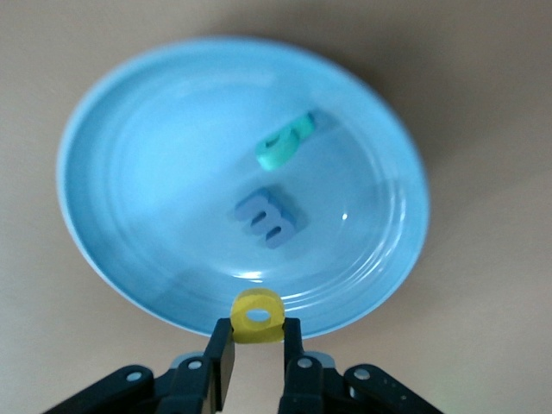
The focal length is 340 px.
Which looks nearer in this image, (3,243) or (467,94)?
(467,94)

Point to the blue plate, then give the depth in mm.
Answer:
(111, 112), 161 mm

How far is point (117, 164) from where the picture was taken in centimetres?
18.0

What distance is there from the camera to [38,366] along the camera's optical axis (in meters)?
0.314

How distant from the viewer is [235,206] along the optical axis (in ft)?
0.634

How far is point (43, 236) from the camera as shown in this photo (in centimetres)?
22.3

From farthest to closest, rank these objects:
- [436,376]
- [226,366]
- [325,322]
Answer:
[436,376] → [325,322] → [226,366]

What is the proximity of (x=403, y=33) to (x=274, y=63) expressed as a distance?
0.194 ft

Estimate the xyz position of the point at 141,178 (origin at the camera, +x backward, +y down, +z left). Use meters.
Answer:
(-0.187, -0.018, 0.077)

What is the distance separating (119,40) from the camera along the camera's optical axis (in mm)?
153

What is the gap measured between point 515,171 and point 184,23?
0.186 meters

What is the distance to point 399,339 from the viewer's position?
0.269m

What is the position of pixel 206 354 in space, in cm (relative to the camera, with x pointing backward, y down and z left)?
(-12.7, 5.5, 2.7)

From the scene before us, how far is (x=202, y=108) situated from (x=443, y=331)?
24.3 centimetres

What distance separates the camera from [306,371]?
0.113 metres

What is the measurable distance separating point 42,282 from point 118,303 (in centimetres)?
5.7

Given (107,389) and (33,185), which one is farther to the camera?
(33,185)

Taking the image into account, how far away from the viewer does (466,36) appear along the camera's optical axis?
14.7 cm
